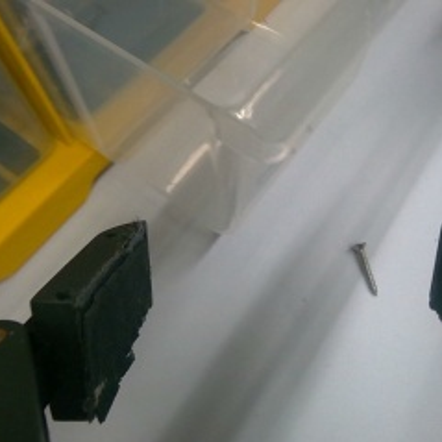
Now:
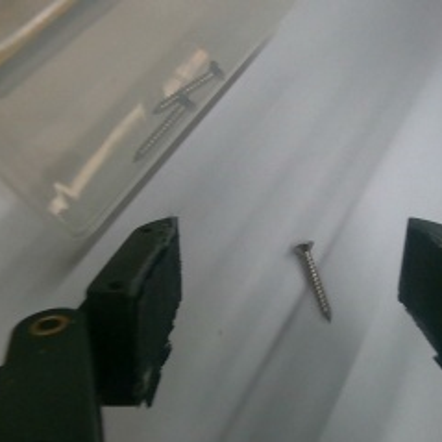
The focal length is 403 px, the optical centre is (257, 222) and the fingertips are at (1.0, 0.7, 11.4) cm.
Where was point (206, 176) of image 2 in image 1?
[291, 194]
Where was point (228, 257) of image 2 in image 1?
[308, 251]
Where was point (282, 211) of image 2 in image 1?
[343, 221]
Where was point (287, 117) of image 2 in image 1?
[346, 154]
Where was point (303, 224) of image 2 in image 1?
[358, 231]
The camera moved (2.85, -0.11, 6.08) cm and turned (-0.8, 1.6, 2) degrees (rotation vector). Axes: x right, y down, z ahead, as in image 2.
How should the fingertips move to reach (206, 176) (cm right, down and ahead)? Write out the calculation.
Same point in image 1: (291, 194)
Lens distortion: small
With the camera's turn undone = (291, 194) rotated by (0.8, -1.6, -2) degrees = (279, 187)
Shift in x = 279 - 206 = 73 px
Pixels from centre = 279 - 257 = 22 px
Depth = (focal length × move right - pixels from centre × move ahead) / shift = (403 × 2.85 - 22 × 6.08) / 73 = (1148.55 - 133.76) / 73 = 1014.79 / 73 = 13.9 cm
Right of the camera = (x - centre x) × depth / focal length = (206 - 257) × 13.9 / 403 = -1.8 cm
Down from the camera = (y - centre y) × depth / focal length = (176 - 222) × 13.9 / 403 = -1.6 cm
Offset = (right, down, depth) - fingertips = (-1.8, -1.6, 13.9) - (1.0, 0.7, 11.4) = (-2.8, -2.3, 2.5) cm
Would closing now pinch that exact spot? no
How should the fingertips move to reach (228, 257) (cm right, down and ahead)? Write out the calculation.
Same point in image 1: (308, 251)
Lens distortion: small
With the camera's turn undone = (308, 251) rotated by (0.8, -1.6, -2) degrees = (297, 244)
Shift in x = 297 - 228 = 69 px
Pixels from centre = 297 - 257 = 40 px
Depth = (focal length × move right - pixels from centre × move ahead) / shift = (403 × 2.85 - 40 × 6.08) / 69 = (1148.55 - 243.2) / 69 = 905.35 / 69 = 13.1 cm
Right of the camera = (x - centre x) × depth / focal length = (228 - 257) × 13.1 / 403 = -0.9 cm
Down from the camera = (y - centre y) × depth / focal length = (257 - 222) × 13.1 / 403 = 1.1 cm
Offset = (right, down, depth) - fingertips = (-0.9, 1.1, 13.1) - (1.0, 0.7, 11.4) = (-1.9, 0.4, 1.7) cm
Would closing now pinch that exact spot? no
